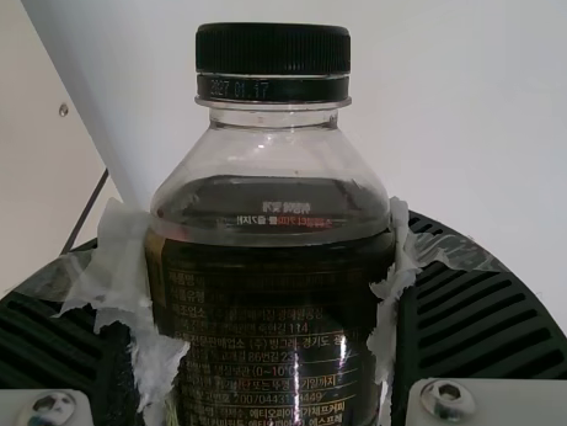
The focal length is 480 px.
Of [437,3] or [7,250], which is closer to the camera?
[437,3]

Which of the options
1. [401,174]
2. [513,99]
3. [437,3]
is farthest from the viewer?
[401,174]

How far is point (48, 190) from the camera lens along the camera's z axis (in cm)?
57.1

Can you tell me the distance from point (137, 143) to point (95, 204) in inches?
4.40

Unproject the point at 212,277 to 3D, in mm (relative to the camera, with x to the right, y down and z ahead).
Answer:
(-14, 12, 93)

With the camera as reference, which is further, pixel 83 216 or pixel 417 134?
pixel 83 216

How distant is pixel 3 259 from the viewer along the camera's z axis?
1.737ft

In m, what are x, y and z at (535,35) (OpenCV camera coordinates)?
(0.224, -0.158, 0.411)

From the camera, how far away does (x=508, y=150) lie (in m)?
0.522

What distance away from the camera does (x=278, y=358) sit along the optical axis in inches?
3.79

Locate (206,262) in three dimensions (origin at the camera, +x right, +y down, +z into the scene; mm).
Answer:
(-15, 10, 93)

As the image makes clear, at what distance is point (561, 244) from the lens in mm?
627

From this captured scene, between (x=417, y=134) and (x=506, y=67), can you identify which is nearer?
(x=506, y=67)

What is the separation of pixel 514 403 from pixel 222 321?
53 mm

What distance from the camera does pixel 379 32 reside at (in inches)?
16.91

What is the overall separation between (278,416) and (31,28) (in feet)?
1.565

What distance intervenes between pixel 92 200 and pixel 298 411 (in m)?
0.653

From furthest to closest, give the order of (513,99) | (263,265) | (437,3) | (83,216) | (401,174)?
(83,216) > (401,174) > (513,99) > (437,3) > (263,265)

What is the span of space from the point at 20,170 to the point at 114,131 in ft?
0.582

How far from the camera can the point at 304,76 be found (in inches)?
3.90

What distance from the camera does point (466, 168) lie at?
1.798 feet

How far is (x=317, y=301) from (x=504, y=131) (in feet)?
1.576

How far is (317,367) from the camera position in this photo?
0.098 meters
